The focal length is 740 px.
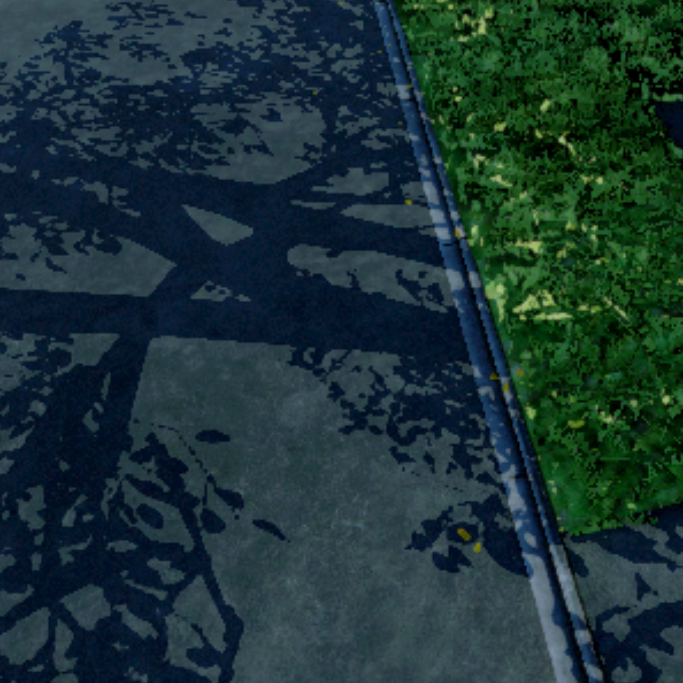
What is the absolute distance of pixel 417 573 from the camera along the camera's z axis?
596 cm

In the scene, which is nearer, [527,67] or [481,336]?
[481,336]

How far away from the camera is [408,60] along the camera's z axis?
10144 mm

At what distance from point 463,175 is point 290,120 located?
2609mm

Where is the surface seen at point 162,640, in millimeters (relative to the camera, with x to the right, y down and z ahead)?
(-1199, 2078, 6008)

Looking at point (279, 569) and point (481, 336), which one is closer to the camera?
point (279, 569)

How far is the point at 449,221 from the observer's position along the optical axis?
8198 mm

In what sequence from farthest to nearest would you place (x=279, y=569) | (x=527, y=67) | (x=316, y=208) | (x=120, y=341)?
(x=527, y=67) > (x=316, y=208) > (x=120, y=341) > (x=279, y=569)

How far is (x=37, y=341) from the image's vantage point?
7.88 m

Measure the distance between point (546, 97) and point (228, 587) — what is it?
266 inches

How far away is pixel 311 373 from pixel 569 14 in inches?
280

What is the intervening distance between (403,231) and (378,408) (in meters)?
2.27

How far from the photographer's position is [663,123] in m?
8.67

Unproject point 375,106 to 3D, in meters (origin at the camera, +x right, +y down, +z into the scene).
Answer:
(0.48, -3.18, 9.63)

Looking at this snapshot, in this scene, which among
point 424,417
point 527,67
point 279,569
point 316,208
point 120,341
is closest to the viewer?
point 279,569

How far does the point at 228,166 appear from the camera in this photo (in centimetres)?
917

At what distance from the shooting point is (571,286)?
7.33 m

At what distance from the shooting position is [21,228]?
8902mm

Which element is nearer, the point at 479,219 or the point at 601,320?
the point at 601,320

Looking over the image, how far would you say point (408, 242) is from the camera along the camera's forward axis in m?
8.07

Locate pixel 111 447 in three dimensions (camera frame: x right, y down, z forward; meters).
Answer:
(-1.89, 0.84, 7.03)

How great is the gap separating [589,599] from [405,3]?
30.1ft

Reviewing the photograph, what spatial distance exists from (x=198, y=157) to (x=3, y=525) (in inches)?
181
